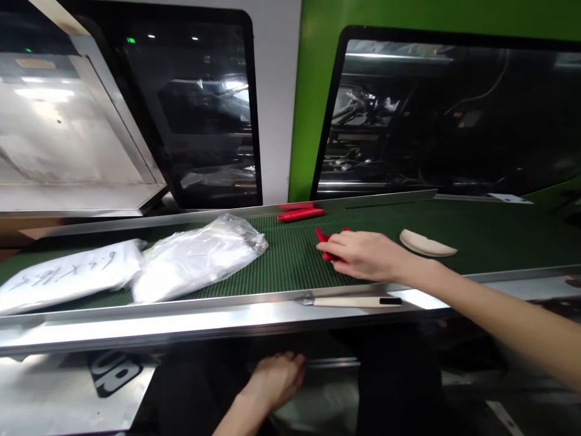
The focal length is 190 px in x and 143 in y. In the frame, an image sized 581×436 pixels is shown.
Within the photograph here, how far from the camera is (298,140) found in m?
0.504

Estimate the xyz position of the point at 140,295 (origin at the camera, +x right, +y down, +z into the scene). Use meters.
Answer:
(-0.264, 0.179, 0.329)

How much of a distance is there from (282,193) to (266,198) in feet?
0.172

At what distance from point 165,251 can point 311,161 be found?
47.3cm

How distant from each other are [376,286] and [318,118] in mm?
500

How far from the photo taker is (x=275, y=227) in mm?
484

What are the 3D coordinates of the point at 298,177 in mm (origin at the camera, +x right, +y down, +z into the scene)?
(23, -166, 587)

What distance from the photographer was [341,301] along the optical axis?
29.2 cm

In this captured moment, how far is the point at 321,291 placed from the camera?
0.313 meters

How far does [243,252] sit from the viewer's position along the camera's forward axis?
407mm

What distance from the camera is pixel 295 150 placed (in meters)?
0.526

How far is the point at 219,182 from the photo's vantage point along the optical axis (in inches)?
30.35

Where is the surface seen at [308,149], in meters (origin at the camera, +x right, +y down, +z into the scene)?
(0.048, -0.247, 0.527)

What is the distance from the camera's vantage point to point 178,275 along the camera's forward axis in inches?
14.02

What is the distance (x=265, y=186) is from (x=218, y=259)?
0.308 meters

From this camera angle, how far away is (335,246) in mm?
288
